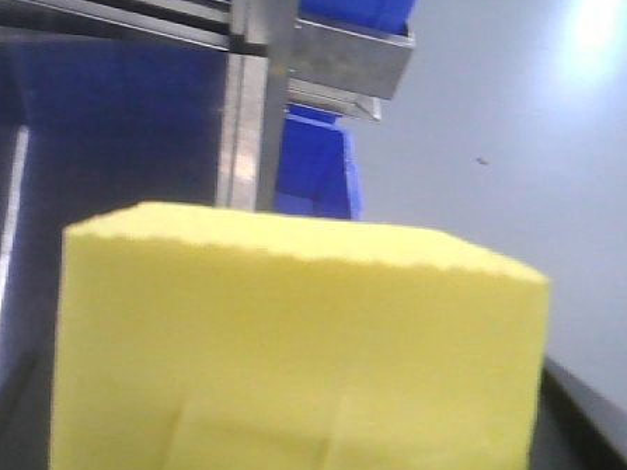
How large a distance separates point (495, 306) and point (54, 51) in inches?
23.70

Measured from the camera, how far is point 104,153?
50.4 cm

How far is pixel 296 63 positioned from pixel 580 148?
2.216m

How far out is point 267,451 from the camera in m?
0.079

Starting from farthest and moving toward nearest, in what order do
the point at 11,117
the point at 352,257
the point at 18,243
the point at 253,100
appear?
the point at 253,100 → the point at 11,117 → the point at 18,243 → the point at 352,257

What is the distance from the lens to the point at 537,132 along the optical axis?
2757 mm

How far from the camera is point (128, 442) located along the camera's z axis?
0.077 m

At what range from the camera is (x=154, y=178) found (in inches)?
19.38

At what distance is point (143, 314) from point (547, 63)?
3416 millimetres

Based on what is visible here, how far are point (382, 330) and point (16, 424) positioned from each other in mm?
48

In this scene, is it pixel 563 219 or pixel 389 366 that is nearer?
pixel 389 366

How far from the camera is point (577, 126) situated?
2832mm

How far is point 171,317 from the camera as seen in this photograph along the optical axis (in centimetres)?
7.4

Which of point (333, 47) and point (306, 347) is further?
point (333, 47)

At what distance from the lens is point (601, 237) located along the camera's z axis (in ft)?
7.591

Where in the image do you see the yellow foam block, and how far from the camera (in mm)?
(293, 386), 78 mm

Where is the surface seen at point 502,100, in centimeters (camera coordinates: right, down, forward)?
(78.3, -56.0, 290.9)

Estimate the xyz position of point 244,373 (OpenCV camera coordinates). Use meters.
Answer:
(-0.008, 0.015, 0.077)
